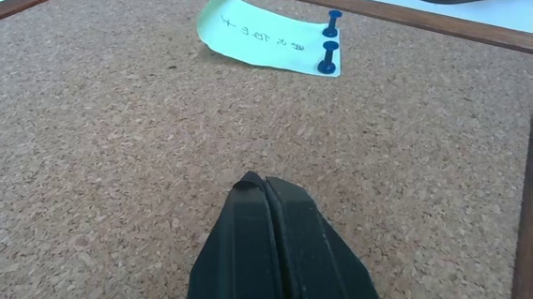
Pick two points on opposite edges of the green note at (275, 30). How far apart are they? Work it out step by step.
Real span ≈ 7.6 cm
Endpoints: (206, 3), (341, 57)
Span in the image = √((341 - 206)² + (57 - 3)²) = 145 px
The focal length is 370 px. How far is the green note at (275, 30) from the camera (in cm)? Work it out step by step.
Depth = focal length × real span / span in the image = 370 × 7.6 / 145 = 19.4 cm
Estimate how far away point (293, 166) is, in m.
0.134
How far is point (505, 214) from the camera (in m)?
0.118
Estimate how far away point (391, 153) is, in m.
0.139
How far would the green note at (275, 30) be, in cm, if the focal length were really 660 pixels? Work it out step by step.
Depth = focal length × real span / span in the image = 660 × 7.6 / 145 = 34.6 cm
